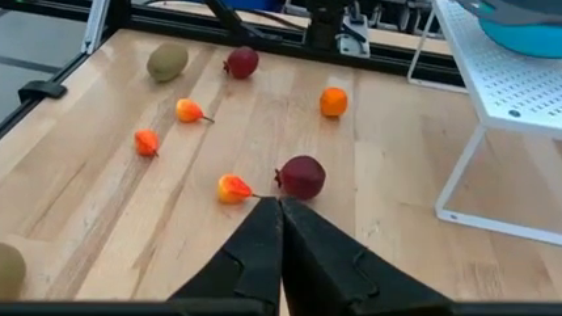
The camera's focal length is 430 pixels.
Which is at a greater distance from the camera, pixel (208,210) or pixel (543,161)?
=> pixel (543,161)
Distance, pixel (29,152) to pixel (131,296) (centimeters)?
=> about 22.8 cm
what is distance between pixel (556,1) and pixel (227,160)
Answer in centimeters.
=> about 42.2 cm
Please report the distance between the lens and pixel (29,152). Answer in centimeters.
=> about 45.4 cm
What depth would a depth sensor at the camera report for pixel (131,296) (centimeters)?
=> about 34.9 cm
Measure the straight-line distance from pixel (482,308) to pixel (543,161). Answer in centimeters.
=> about 64.0 cm
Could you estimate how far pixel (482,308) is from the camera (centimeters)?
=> about 3.7 cm
